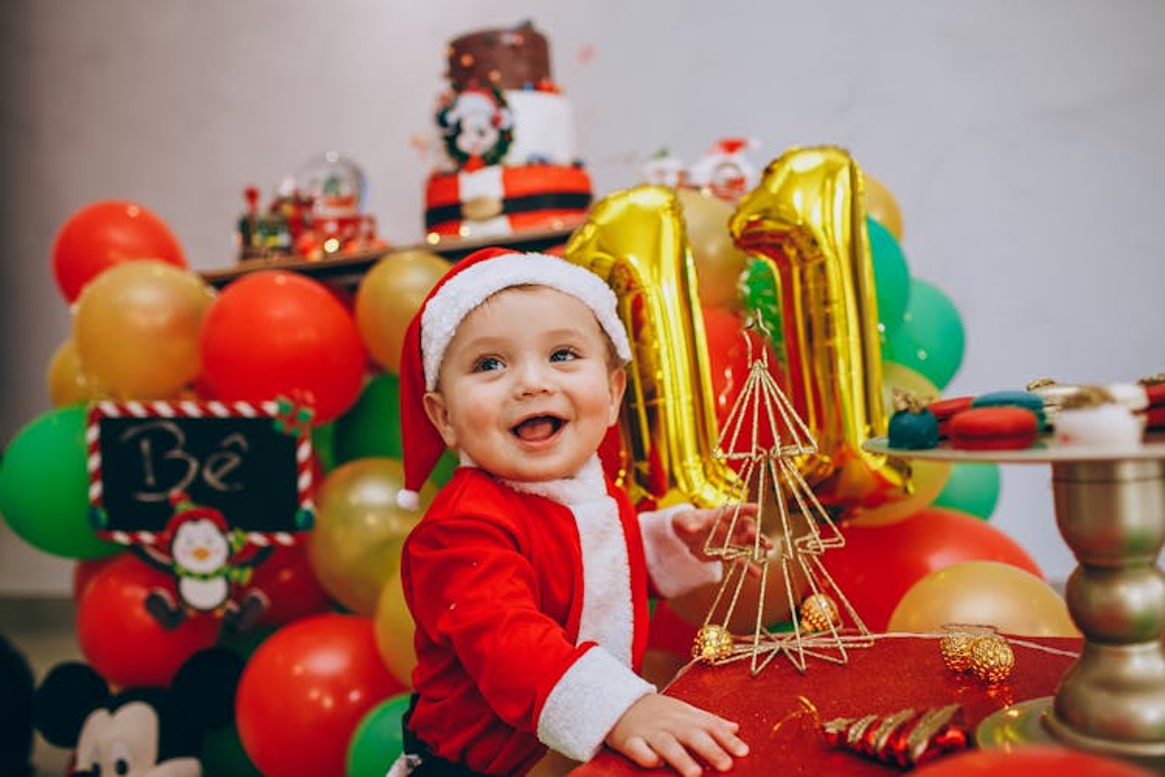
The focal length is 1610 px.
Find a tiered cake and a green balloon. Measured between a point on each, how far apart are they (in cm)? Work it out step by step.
Tiered cake: at (504, 142), depth ~ 199.5 cm
Green balloon: at (889, 275), depth ~ 162.9 cm
Gap across the image ~ 45.1 cm
Depth gap = 199.5 - 162.9 = 36.6 cm
Total distance = sqrt(gap across the image**2 + depth gap**2) = sqrt(45.1**2 + 36.6**2) = 58.1 cm
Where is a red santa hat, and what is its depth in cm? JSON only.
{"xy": [446, 324], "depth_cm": 130.1}
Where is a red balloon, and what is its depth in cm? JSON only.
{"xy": [914, 557], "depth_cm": 157.0}
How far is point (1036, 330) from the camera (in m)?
2.231
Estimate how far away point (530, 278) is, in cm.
131.5
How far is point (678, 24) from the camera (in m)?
2.476
